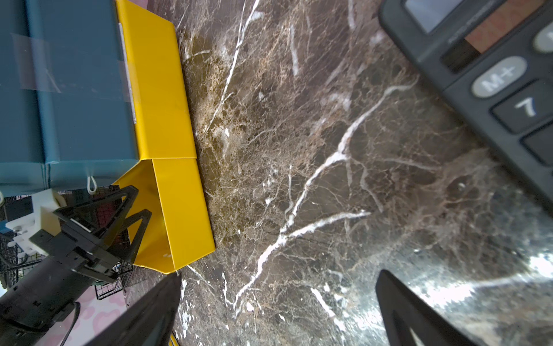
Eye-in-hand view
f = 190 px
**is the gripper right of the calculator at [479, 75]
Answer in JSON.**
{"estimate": false}

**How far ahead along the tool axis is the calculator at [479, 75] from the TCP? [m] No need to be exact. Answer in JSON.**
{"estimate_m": 0.04}

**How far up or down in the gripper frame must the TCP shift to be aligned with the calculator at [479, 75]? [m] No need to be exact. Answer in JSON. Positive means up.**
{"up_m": 0.09}

